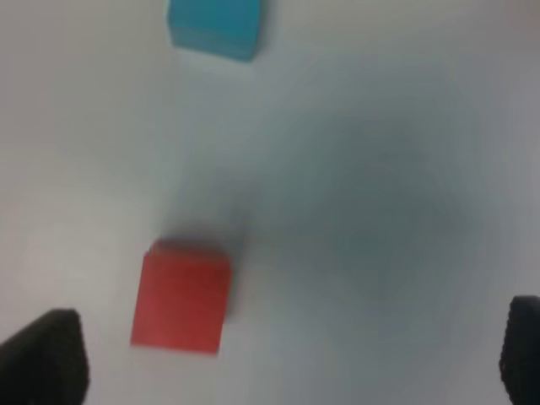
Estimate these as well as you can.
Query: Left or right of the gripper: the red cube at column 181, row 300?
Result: Left
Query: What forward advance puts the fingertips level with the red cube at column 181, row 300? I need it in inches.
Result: 4 inches
